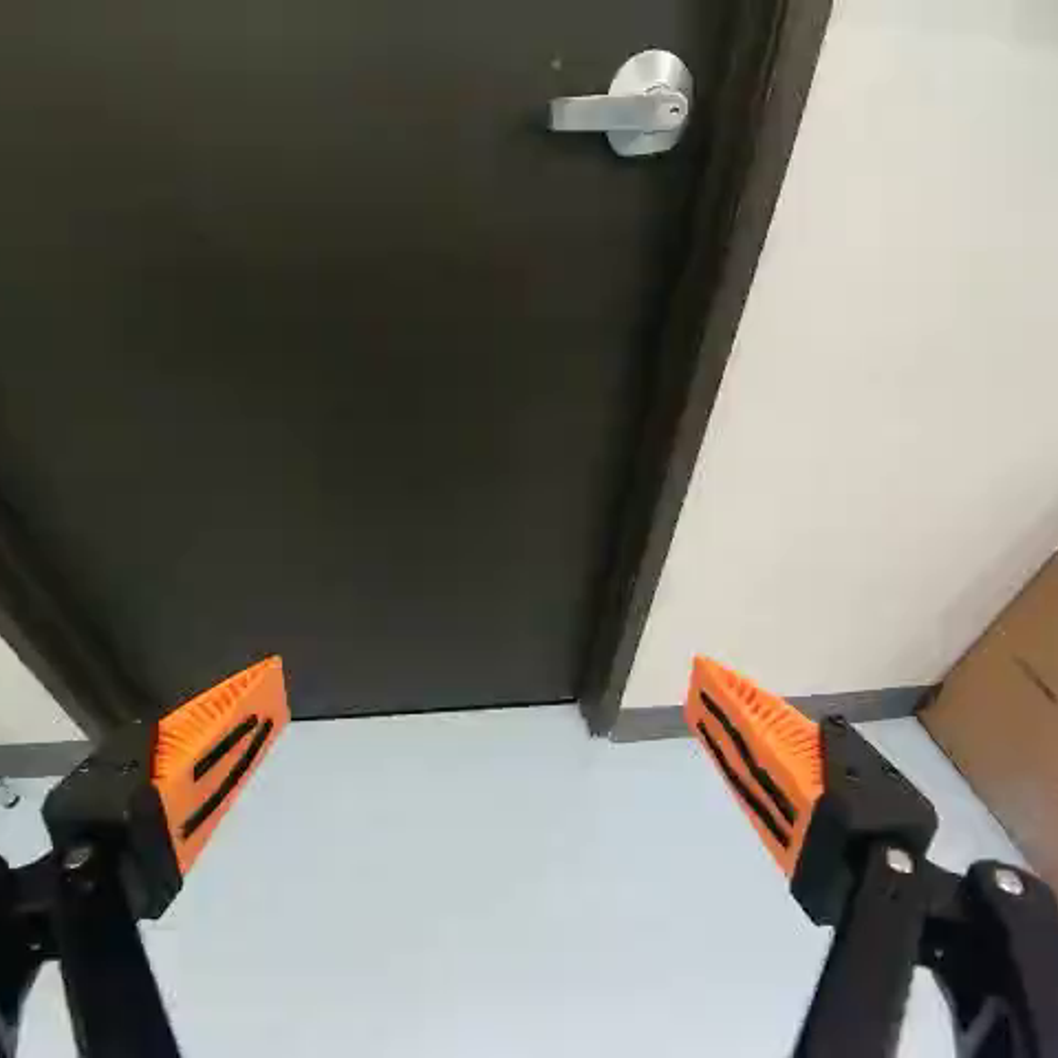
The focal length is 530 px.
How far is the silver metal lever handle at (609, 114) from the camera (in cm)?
46.1
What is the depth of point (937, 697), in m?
1.074
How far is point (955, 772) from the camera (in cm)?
102.4
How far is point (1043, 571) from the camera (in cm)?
86.4
